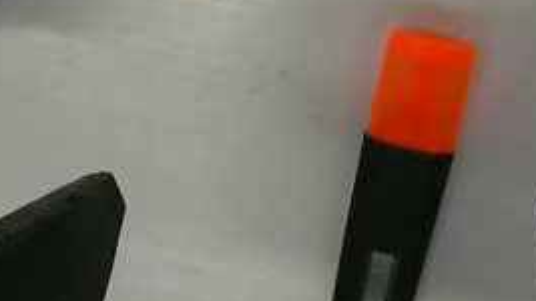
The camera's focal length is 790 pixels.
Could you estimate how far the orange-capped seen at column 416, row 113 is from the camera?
Close to 23.1 centimetres.

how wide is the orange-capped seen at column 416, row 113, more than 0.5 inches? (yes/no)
yes

